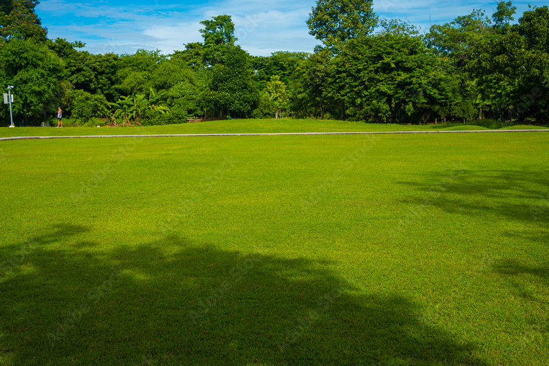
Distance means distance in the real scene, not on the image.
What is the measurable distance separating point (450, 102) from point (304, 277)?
52.3 meters

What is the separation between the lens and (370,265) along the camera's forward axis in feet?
17.3

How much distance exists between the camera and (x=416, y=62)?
49060mm

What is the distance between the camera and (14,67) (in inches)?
1954

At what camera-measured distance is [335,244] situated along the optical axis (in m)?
6.15

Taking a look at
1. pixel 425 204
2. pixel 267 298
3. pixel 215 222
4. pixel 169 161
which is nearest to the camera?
pixel 267 298

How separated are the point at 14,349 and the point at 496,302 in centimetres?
424

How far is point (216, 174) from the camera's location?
41.9 ft

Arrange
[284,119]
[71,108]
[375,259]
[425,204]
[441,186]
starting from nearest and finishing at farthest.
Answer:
[375,259], [425,204], [441,186], [284,119], [71,108]

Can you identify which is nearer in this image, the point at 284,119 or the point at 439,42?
the point at 284,119

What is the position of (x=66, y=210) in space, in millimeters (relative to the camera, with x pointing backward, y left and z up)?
(-8216, 3892, -524)

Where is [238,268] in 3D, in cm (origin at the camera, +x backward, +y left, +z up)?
(-518, 42, -100)

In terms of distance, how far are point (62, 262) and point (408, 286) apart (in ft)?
13.4

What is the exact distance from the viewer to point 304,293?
449 centimetres

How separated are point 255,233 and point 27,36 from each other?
65.0 metres

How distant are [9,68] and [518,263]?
186 feet

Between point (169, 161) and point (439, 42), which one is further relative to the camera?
point (439, 42)

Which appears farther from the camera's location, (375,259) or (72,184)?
(72,184)

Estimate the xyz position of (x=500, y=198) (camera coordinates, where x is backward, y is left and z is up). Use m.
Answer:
(-9.20, -4.59, -0.32)

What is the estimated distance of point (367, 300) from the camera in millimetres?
4281

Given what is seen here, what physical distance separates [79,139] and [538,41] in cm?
3799

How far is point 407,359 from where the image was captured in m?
3.29

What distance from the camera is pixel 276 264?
5.30 meters
